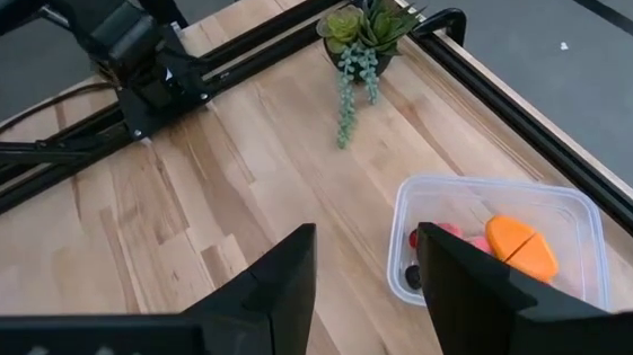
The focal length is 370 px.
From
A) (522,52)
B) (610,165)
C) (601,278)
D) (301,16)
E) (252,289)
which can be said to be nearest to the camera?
(252,289)

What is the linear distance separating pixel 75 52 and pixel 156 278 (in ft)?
7.030

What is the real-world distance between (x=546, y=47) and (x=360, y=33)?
1517 millimetres

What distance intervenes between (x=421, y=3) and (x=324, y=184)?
1716 mm

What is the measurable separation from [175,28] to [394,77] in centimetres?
38.9

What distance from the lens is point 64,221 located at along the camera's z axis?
0.515 metres

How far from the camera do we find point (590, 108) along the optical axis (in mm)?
1383

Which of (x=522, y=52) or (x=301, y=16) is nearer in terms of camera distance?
(x=301, y=16)

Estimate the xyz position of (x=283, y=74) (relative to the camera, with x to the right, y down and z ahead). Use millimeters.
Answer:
(-50, -158, 568)

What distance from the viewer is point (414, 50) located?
541mm

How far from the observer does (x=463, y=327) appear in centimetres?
7.4

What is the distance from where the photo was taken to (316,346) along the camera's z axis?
0.375m

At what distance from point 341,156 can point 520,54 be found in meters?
1.489

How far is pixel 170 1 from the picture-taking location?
960mm

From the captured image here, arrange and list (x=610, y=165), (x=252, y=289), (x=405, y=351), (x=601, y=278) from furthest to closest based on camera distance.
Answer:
(x=610, y=165)
(x=405, y=351)
(x=601, y=278)
(x=252, y=289)

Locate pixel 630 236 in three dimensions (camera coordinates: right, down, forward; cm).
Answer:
(32.9, 6.2, 36.4)

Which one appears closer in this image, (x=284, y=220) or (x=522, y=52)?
(x=284, y=220)

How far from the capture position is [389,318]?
1.225ft

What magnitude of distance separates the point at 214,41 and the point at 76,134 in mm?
260

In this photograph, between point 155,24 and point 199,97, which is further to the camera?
point 199,97

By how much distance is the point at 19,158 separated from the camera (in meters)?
0.489

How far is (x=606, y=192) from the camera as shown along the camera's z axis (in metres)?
0.376

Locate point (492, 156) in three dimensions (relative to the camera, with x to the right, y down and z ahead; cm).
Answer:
(21.5, -2.6, 43.6)
